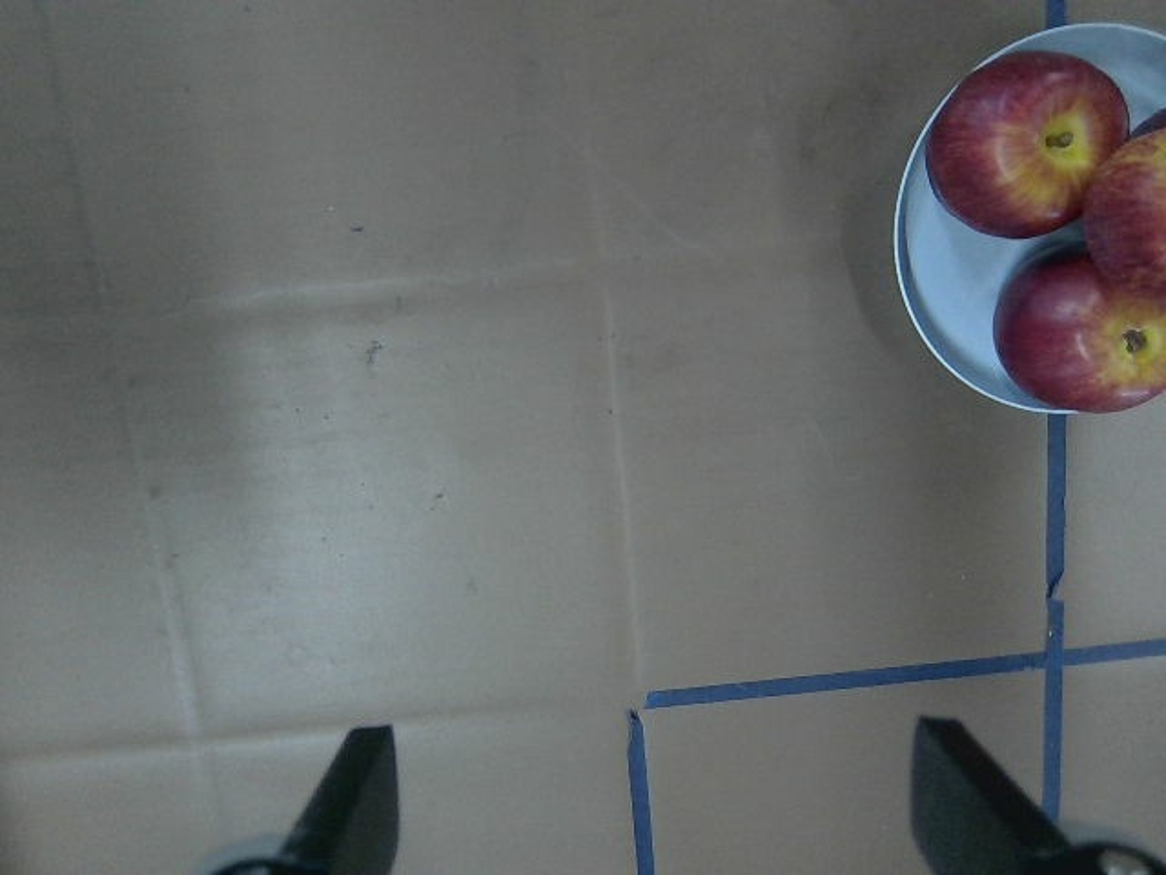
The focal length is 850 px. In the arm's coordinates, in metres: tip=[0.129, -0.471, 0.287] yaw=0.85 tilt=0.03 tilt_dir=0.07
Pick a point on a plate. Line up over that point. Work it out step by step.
Plate: at (953, 268)
Where the gripper would land: (603, 481)
Gap right in the image ≈ 0.178 m
Gap up in the image ≈ 0.107 m
Image right, in the arm's axes = (cos(yaw), sin(yaw)) = (cos(0.85), sin(0.85)) = (0.660, 0.751)
Image up, in the arm's axes = (-sin(yaw), cos(yaw)) = (-0.751, 0.660)
Move = gap right · image right + gap up · image up = 0.178 · (0.660, 0.751) + 0.107 · (-0.751, 0.660) = (0.037, 0.204) m
Target = tip + move = (0.129, -0.471) + (0.037, 0.204) = (0.166, -0.267) m
Length of the move = √(0.037² + 0.204²) = 0.207 m
Lined up before the move (within 0.02 m)? 0.207 ≥ 0.02, so no
